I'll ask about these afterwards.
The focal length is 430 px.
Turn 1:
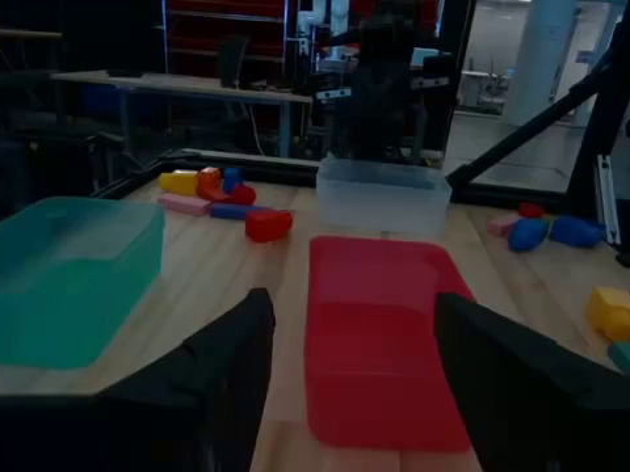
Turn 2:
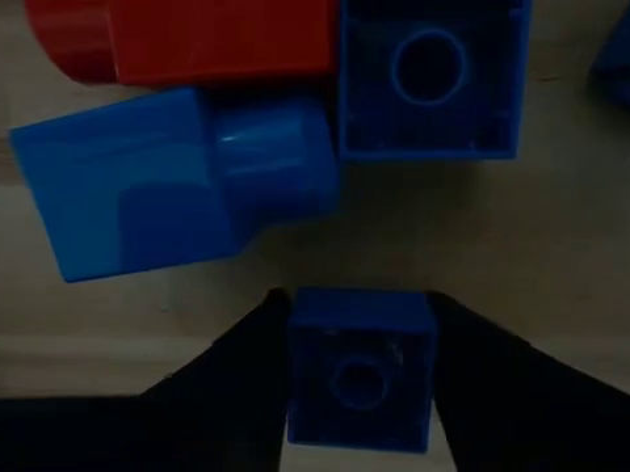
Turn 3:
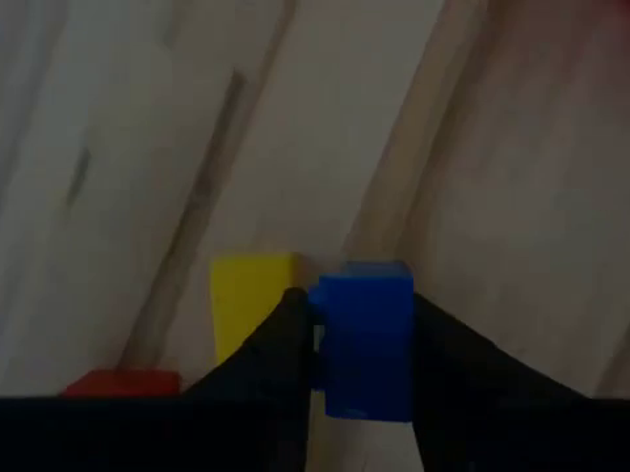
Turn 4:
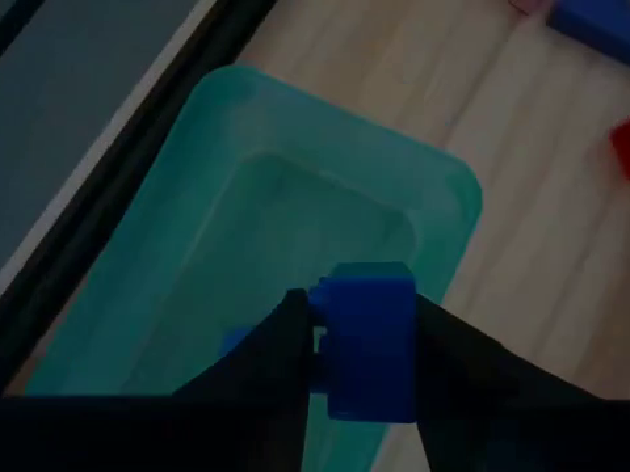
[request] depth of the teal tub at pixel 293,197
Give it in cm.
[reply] 23.0 cm
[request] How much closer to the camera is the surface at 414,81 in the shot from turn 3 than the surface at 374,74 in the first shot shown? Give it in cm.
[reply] 40.0 cm
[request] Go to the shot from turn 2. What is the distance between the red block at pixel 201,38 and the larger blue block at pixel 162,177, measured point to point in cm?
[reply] 2.3 cm
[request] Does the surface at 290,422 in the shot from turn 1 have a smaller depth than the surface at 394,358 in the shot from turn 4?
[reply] no
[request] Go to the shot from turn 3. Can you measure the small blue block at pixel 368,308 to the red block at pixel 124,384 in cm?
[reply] 9.1 cm
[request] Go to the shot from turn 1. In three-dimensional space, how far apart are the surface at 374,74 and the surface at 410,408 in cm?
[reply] 42.0 cm
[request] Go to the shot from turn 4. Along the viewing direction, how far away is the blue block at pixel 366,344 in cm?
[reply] 8.8 cm
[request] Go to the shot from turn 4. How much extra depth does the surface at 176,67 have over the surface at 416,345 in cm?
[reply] 14.2 cm
